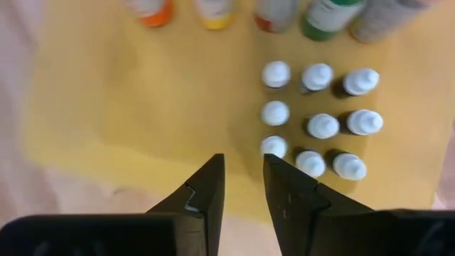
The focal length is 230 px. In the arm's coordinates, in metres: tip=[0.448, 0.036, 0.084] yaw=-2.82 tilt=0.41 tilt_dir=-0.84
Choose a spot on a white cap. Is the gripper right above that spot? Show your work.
White cap: at (350, 168)
Spot straight below the gripper: (256, 151)
Offset right in the picture ≈ 0.063 m
Offset up in the picture ≈ -0.007 m
Picture right, in the arm's axes = (cos(yaw), sin(yaw)) = (cos(-2.82), sin(-2.82)) = (-0.949, -0.316)
Picture up, in the arm's axes = (-sin(yaw), cos(yaw)) = (0.316, -0.949)
Move = offset right × picture right + offset up × picture up = 0.063 × (-0.949, -0.316) + (-0.007) × (0.316, -0.949) = (-0.062, -0.013) m
Target = tip + move = (0.448, 0.036) + (-0.062, -0.013) = (0.386, 0.023) m
Distance to move = √((-0.062)² + (-0.013)²) = 0.063 m
Lined up (within 0.02 m)? 0.063 ≥ 0.02, so no
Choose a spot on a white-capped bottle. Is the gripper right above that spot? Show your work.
White-capped bottle: at (318, 74)
Spot straight below the gripper: (256, 151)
Offset right in the picture ≈ 0.042 m
Offset up in the picture ≈ 0.054 m
Picture right, in the arm's axes = (cos(yaw), sin(yaw)) = (cos(-2.82), sin(-2.82)) = (-0.949, -0.316)
Picture up, in the arm's axes = (-sin(yaw), cos(yaw)) = (0.316, -0.949)
Move = offset right × picture right + offset up × picture up = 0.042 × (-0.949, -0.316) + 0.054 × (0.316, -0.949) = (-0.023, -0.065) m
Target = tip + move = (0.448, 0.036) + (-0.023, -0.065) = (0.425, -0.029) m
Distance to move = √((-0.023)² + (-0.065)²) = 0.069 m
Lined up (within 0.02 m)? 0.069 ≥ 0.02, so no
